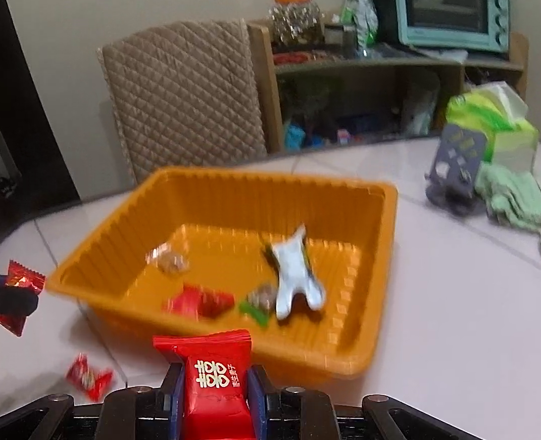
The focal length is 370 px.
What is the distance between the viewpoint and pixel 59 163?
2.694 meters

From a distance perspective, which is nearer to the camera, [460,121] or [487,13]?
[460,121]

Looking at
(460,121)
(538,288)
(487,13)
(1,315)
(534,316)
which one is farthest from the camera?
(487,13)

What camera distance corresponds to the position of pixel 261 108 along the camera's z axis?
3.639ft

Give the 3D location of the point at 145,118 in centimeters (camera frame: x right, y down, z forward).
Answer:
(-36.1, -31.2, 105.8)

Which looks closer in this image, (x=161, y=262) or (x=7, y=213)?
(x=161, y=262)

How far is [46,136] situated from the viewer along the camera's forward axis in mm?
2596

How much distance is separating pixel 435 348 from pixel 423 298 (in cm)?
5.8

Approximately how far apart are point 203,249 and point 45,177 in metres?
2.754

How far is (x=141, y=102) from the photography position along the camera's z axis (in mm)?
1037

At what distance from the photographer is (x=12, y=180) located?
255.6cm

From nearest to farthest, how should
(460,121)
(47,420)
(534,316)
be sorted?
(47,420)
(534,316)
(460,121)

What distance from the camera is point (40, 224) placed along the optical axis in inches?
20.45

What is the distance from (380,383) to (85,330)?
280 mm

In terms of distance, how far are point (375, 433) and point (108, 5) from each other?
1360mm

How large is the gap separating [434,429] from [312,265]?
0.305 m

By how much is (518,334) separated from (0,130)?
11.157 feet

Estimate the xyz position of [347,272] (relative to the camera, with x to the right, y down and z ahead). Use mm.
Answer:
(75, 49, 359)

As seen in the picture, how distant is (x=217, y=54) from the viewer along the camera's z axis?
3.331 ft

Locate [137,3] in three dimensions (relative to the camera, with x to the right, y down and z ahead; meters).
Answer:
(-0.405, -0.746, 1.066)

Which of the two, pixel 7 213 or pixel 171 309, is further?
pixel 7 213

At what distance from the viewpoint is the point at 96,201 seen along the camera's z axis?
0.551 meters

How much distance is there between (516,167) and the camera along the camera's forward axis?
0.477 metres
